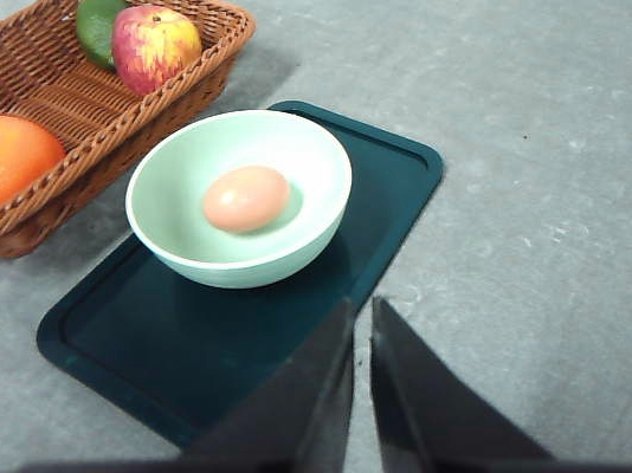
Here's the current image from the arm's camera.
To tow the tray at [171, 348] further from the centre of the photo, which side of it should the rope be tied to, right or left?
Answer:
left
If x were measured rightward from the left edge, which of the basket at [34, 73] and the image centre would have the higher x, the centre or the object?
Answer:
the centre
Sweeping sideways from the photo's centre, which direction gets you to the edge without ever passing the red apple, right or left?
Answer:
right
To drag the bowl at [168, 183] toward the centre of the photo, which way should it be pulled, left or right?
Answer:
right
